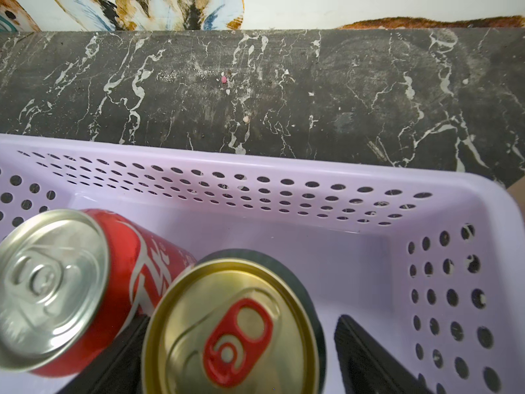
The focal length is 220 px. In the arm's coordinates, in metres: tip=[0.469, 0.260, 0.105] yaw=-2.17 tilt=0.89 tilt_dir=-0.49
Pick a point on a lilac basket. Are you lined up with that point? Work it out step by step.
Lilac basket: at (403, 248)
Spot straight below the gripper: (245, 325)
Error right in the image ≈ 0.108 m
Error up in the image ≈ 0.044 m
Image right, in the arm's axes = (cos(yaw), sin(yaw)) = (cos(-2.17), sin(-2.17)) = (-0.564, -0.826)
Image up, in the arm's axes = (-sin(yaw), cos(yaw)) = (0.826, -0.564)
Move = error right · image right + error up · image up = 0.108 · (-0.564, -0.826) + 0.044 · (0.826, -0.564) = (-0.025, -0.114) m
Target = tip + move = (0.469, 0.260) + (-0.025, -0.114) = (0.444, 0.146) m
Distance to move = √((-0.025)² + (-0.114)²) = 0.117 m
Lined up (within 0.02 m)? 0.117 ≥ 0.02, so no
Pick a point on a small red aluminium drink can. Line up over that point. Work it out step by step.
Small red aluminium drink can: at (79, 270)
Spot straight below the gripper: (245, 325)
Error right in the image ≈ -0.063 m
Error up in the image ≈ 0.019 m
Image right, in the arm's axes = (cos(yaw), sin(yaw)) = (cos(-2.17), sin(-2.17)) = (-0.564, -0.826)
Image up, in the arm's axes = (-sin(yaw), cos(yaw)) = (0.826, -0.564)
Move = error right · image right + error up · image up = -0.063 · (-0.564, -0.826) + 0.019 · (0.826, -0.564) = (0.051, 0.041) m
Target = tip + move = (0.469, 0.260) + (0.051, 0.041) = (0.520, 0.301) m
Distance to move = √(0.051² + 0.041²) = 0.065 m
Lined up already (within 0.02 m)? 0.065 ≥ 0.02, so no
